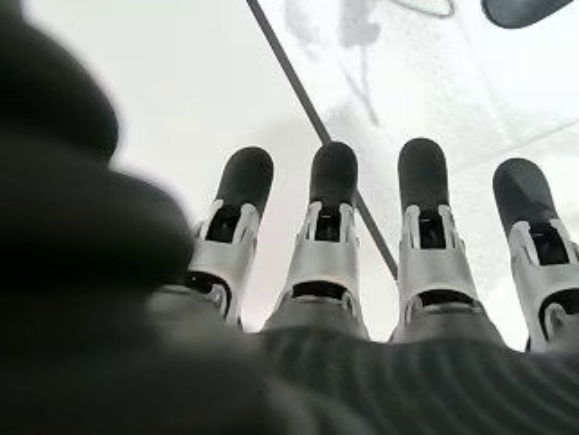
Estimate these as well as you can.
(1) For this image, determine the depth of the spot at pixel (507, 20). In m, please.
Solution: 0.465 m.
(2) the depth at the spot at pixel (495, 31)? In m, please.
Solution: 0.492 m.
(3) I'd like to know the distance between the spot at pixel (306, 0) and the spot at pixel (507, 20). In m, please.
Solution: 0.200 m.
(4) How far does the spot at pixel (414, 44) lie from the point of view of this shot? In m, please.
Solution: 0.516 m.
